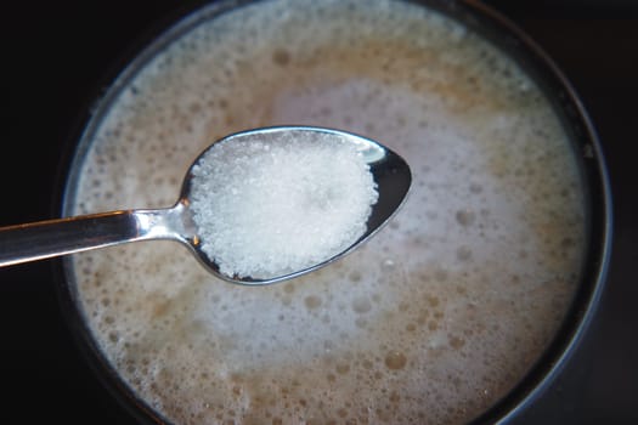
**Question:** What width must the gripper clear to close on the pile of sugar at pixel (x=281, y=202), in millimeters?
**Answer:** Roughly 27 millimeters.

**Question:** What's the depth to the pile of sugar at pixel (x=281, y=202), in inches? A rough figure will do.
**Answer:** I'd say 8 inches.

